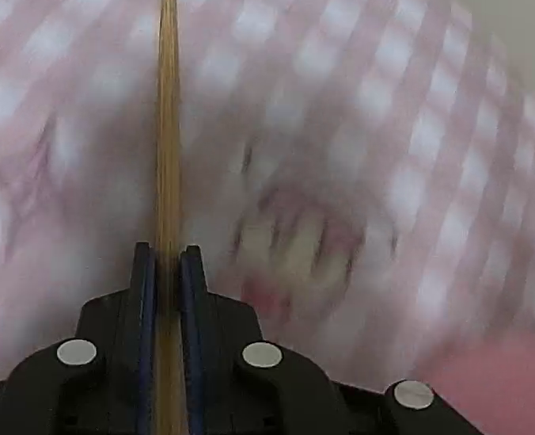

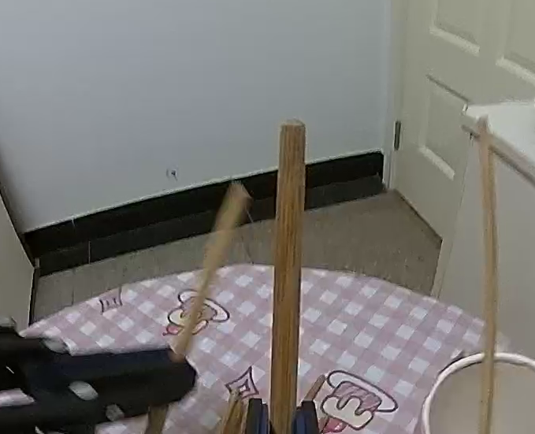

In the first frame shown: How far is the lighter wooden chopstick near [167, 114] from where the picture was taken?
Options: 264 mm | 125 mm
125 mm
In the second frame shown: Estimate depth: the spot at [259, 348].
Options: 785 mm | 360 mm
360 mm
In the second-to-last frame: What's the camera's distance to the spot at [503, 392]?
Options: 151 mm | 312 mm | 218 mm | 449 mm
151 mm
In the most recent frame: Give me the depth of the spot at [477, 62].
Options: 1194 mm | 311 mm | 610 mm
1194 mm
